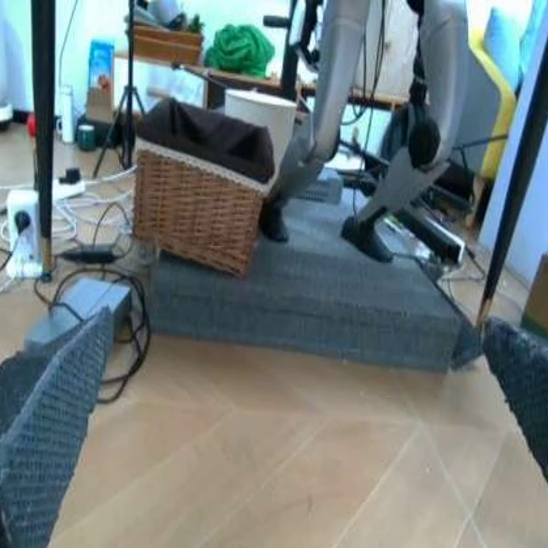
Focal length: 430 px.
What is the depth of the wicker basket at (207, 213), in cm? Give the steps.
Physical span ≈ 28.7 cm
Opposite edges: (136, 190), (257, 230)
Span in the image = √((257 − 136)² + (230 − 190)²) = 127 px
Depth = focal length × physical span ÷ span in the image = 430 × 28.7 ÷ 127 = 97.2 cm
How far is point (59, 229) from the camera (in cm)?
142.5
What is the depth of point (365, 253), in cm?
131.0
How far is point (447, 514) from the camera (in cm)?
73.5
